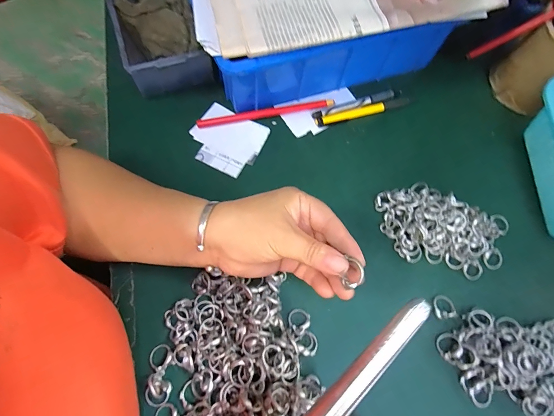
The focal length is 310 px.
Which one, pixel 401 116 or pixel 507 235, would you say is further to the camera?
pixel 401 116

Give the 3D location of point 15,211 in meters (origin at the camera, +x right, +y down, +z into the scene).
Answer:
(-0.175, 0.003, 0.210)

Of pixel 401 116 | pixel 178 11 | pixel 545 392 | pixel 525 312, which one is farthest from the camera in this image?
pixel 401 116

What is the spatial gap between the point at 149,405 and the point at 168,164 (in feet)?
0.785

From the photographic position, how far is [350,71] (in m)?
0.376

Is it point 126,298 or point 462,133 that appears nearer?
point 126,298

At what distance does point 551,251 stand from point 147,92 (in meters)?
0.495

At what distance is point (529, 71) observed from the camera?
1.210 feet

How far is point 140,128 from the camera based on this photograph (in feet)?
1.224

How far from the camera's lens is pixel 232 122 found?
0.375 metres

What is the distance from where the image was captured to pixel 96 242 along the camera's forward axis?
0.264 m

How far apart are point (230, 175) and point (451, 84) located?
31.7 centimetres

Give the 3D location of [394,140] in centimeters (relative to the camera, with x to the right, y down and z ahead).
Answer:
(14.2, -8.2, 38.0)

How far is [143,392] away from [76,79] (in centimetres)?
163.1

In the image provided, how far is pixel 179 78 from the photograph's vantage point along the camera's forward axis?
36.7cm

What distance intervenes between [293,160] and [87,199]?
211mm

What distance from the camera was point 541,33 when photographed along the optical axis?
0.345m

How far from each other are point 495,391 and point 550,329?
8.5 cm

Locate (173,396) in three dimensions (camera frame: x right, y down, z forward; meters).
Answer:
(-0.090, 0.164, 0.272)

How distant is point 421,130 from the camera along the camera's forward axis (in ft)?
1.268

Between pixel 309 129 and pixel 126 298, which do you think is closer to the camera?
pixel 126 298

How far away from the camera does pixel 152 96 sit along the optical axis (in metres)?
0.380

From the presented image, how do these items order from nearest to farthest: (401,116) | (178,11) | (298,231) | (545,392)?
(298,231), (545,392), (178,11), (401,116)
